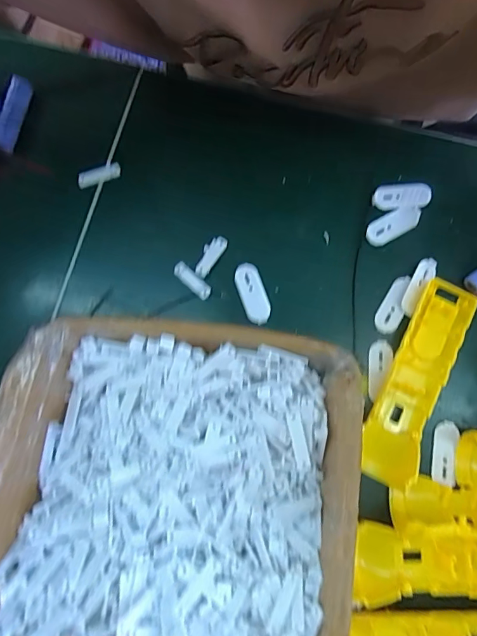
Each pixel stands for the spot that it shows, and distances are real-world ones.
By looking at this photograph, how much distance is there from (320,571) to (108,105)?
0.475 metres

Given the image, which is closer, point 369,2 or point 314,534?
point 369,2

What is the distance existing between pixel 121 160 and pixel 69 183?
108 mm

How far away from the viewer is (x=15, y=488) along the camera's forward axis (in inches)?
11.32

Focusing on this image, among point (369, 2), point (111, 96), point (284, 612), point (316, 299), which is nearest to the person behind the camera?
point (369, 2)

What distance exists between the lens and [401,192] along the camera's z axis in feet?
1.176

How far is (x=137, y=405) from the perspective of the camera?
1.041 feet

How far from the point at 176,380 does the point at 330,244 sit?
174 millimetres

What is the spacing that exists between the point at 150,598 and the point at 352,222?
0.313m

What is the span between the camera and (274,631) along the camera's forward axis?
0.855ft

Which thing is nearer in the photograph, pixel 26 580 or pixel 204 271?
pixel 26 580

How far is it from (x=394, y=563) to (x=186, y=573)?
155mm

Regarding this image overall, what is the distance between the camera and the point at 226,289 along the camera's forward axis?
14.24 inches

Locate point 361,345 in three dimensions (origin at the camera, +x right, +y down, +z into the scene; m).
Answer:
(0.103, 0.022, 0.347)

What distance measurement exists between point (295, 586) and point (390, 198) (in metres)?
0.303

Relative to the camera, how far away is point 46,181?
446 mm

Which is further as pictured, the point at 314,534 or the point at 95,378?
the point at 95,378

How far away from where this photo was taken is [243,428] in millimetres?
302

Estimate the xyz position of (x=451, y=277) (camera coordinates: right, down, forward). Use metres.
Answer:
(0.181, -0.035, 0.345)

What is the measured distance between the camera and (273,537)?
0.932ft

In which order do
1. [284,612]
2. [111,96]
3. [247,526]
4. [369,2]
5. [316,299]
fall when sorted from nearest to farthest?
[369,2] < [284,612] < [247,526] < [316,299] < [111,96]

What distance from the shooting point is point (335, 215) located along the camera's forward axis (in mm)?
368

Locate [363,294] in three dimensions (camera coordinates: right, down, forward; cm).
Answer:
(10.7, -2.1, 35.3)
